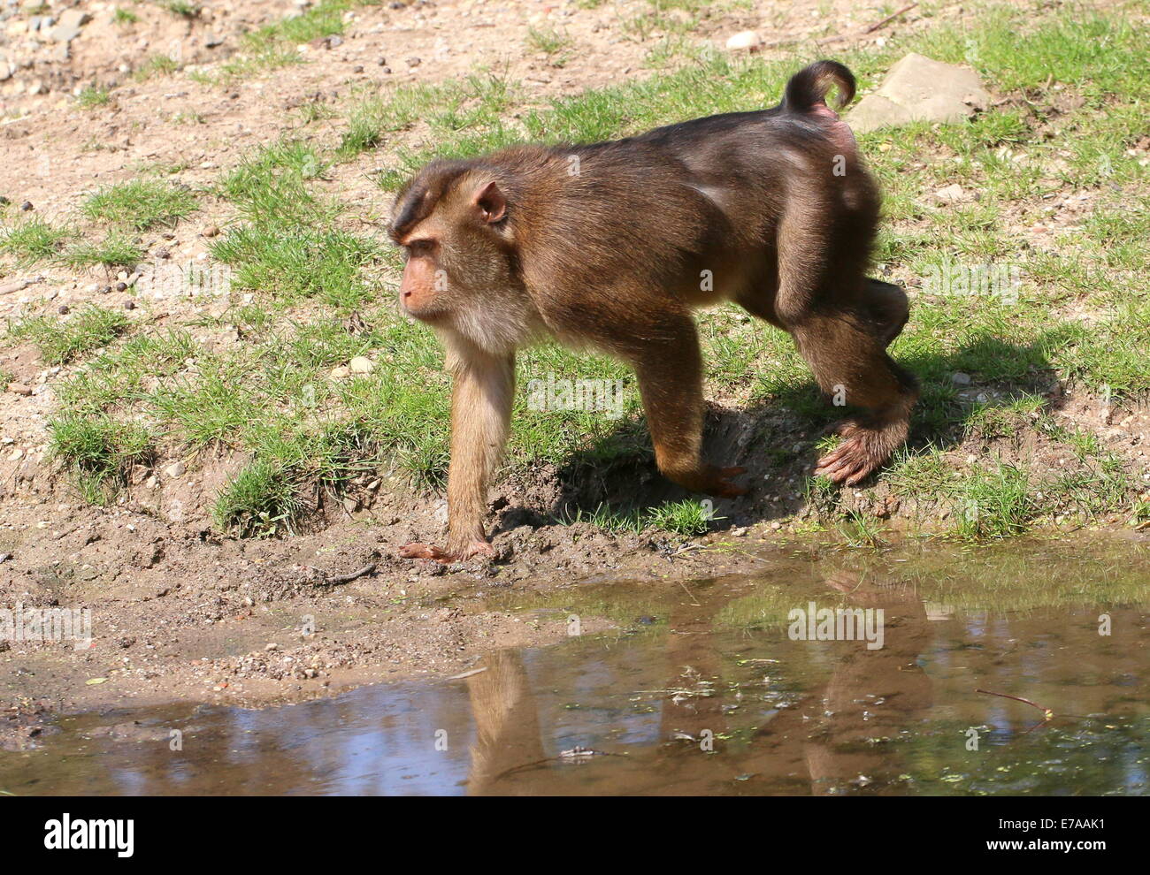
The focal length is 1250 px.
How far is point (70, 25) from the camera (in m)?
11.156
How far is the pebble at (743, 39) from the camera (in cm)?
1020.3
